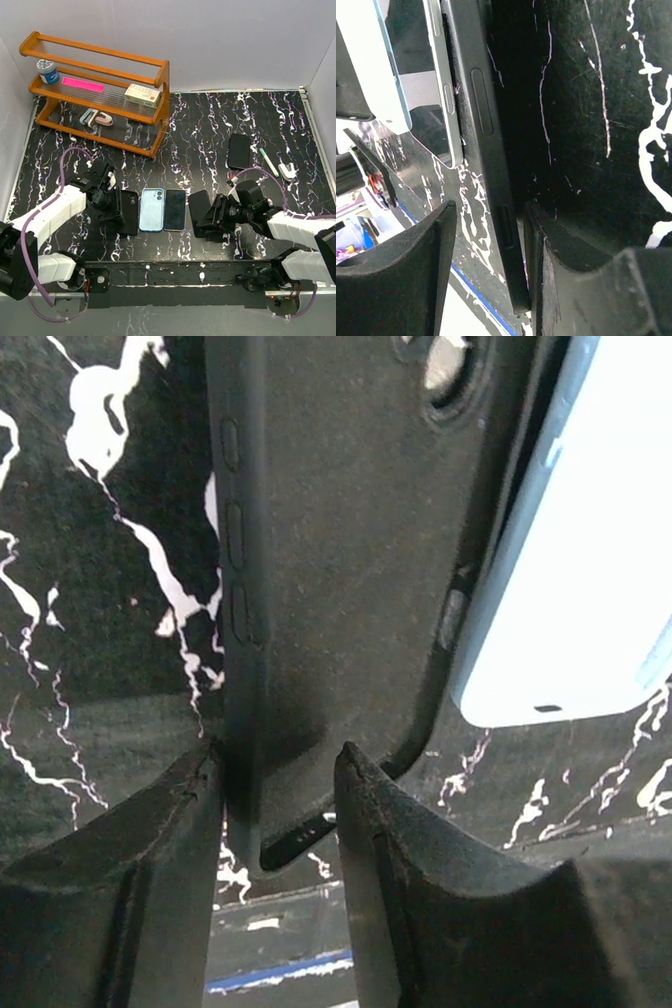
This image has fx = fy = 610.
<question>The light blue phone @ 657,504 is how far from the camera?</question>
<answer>About 0.158 m</answer>
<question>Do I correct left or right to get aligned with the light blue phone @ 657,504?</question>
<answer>Right</answer>
